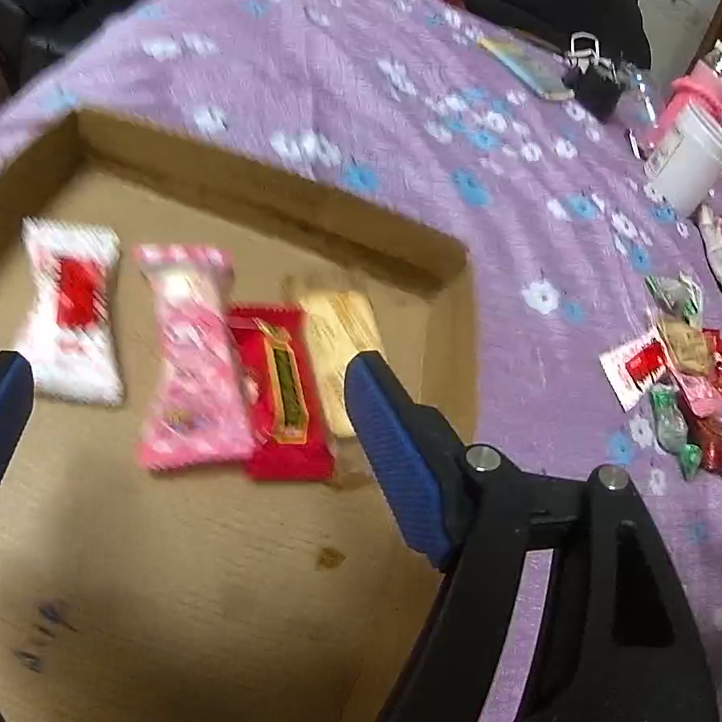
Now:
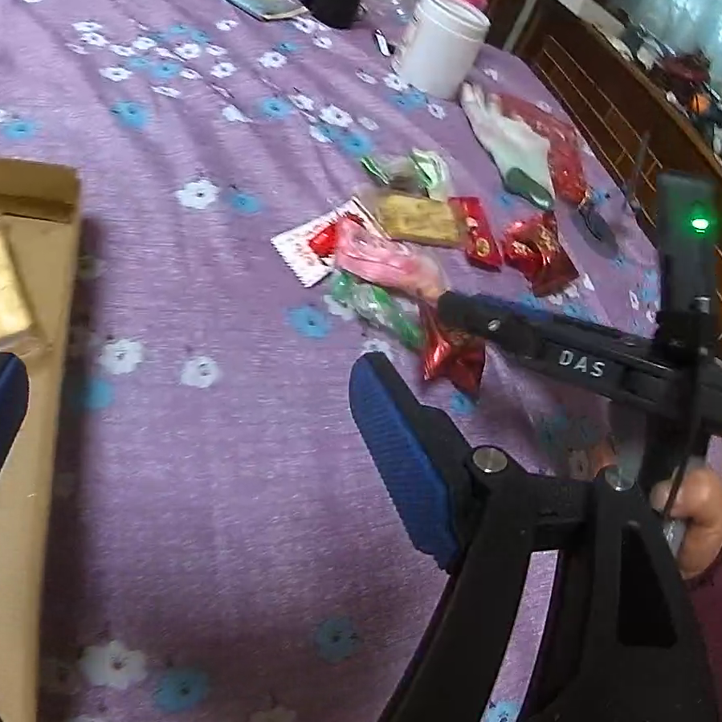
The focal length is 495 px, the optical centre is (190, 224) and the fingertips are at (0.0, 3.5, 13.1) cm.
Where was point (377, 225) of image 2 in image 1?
[669, 354]
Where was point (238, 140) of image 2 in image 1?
[564, 241]
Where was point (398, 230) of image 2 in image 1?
[678, 360]
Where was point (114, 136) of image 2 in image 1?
[461, 212]
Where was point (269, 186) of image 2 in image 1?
[591, 297]
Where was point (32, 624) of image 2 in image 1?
out of view
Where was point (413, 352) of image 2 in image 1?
[683, 480]
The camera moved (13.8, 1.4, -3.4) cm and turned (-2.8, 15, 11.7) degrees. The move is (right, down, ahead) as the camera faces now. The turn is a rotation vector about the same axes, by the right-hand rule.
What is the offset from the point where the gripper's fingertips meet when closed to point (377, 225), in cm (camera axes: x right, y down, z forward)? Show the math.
Match in image 1: (669, 354)
Lens distortion: too large to triangulate
Depth ≈ 31.5 cm
Right of the camera ≈ 12.5 cm
Down from the camera ≈ 0.0 cm
Offset = (right, down, depth) - fingertips = (12.5, 0.0, 31.5) - (0.0, 3.5, 13.1) = (12.5, -3.5, 18.4) cm
Would closing now pinch that exact spot? no
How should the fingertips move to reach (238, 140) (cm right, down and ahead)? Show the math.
Match in image 1: (564, 241)
Lens distortion: too large to triangulate
Depth ≈ 35.9 cm
Right of the camera ≈ 3.6 cm
Down from the camera ≈ -6.2 cm
Offset = (right, down, depth) - fingertips = (3.6, -6.2, 35.9) - (0.0, 3.5, 13.1) = (3.6, -9.7, 22.8) cm
Would closing now pinch that exact spot? no
